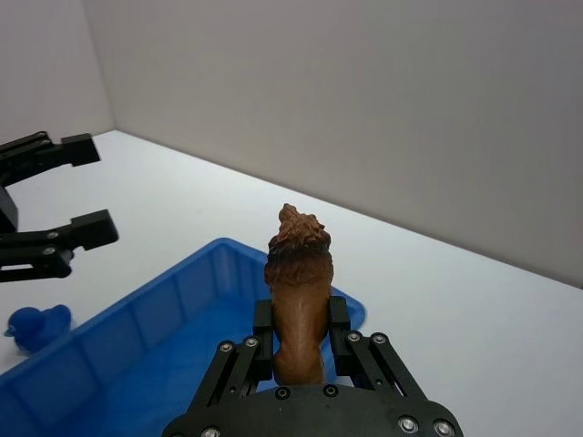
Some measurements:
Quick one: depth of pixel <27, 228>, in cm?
52.6 centimeters

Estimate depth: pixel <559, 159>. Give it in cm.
37.1 centimeters

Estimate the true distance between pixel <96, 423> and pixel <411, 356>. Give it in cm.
27.9 centimeters

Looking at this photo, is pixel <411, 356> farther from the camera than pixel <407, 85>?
no

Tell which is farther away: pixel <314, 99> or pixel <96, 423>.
pixel <314, 99>

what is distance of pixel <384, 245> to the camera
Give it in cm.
48.1 centimeters

